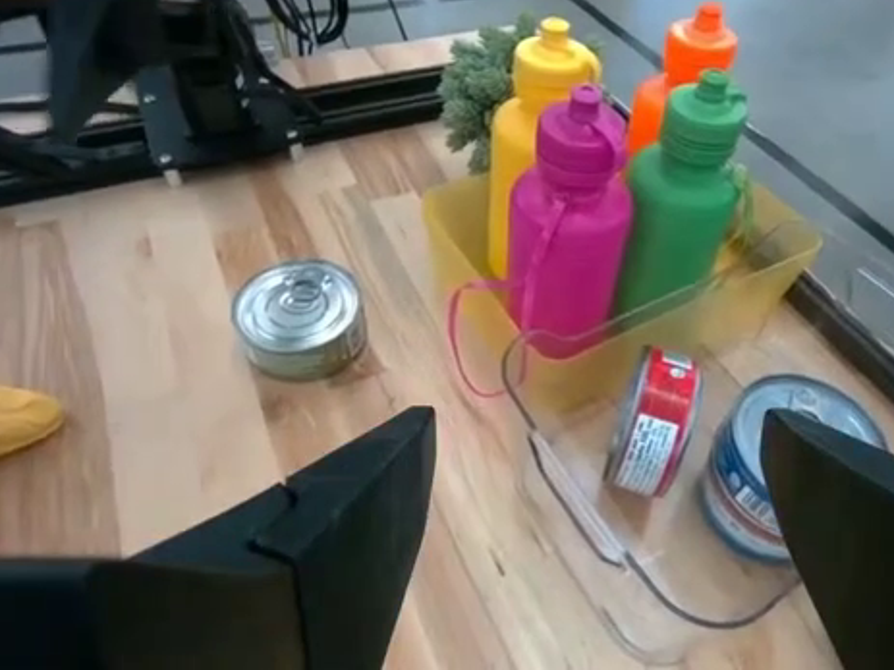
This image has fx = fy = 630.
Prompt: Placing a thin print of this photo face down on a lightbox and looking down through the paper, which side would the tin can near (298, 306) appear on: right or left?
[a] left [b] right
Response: b

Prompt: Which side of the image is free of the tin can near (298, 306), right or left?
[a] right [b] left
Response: a

